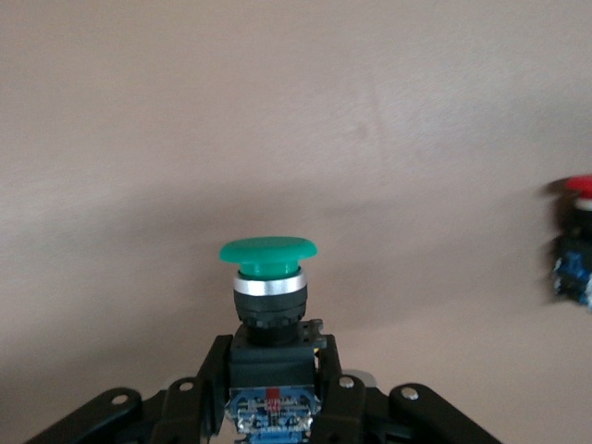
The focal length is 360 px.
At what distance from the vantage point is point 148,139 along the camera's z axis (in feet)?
0.680

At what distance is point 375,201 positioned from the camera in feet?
0.712

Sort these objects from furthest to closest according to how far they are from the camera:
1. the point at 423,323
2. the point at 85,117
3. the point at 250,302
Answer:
the point at 423,323, the point at 85,117, the point at 250,302

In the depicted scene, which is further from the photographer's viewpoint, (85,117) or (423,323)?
(423,323)

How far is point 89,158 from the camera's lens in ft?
0.681

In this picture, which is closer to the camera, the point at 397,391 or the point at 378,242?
the point at 397,391

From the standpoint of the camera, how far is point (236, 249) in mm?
138

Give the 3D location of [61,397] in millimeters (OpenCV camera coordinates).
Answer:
(-152, 112, 228)

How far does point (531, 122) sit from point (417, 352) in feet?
0.523

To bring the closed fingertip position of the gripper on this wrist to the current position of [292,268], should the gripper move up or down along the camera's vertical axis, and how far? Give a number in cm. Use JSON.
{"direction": "up", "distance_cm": 4.2}

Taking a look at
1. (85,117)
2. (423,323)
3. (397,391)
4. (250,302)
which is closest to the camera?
(397,391)

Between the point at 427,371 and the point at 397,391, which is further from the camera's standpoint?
the point at 427,371

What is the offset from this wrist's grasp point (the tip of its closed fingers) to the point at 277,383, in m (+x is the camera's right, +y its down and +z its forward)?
(0.003, 0.000, -0.031)

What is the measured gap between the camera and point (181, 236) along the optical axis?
216 millimetres

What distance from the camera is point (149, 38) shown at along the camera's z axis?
0.199 meters

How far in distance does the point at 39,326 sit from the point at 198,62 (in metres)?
0.188

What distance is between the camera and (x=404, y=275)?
224mm

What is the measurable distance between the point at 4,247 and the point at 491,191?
297 millimetres

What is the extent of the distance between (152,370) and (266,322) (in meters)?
0.136

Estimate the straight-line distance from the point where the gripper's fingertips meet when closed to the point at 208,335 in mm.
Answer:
78

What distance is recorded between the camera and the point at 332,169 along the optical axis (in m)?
0.214

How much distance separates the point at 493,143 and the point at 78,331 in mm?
281

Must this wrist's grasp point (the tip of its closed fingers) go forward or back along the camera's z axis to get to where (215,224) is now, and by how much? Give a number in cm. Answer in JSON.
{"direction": "forward", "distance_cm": 5.2}

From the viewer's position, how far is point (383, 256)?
22.2 centimetres

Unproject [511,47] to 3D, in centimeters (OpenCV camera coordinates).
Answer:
(12.4, -10.3, 20.7)

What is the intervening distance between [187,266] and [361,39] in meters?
0.169

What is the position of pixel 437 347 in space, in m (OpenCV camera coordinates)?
(0.091, 0.081, 0.233)
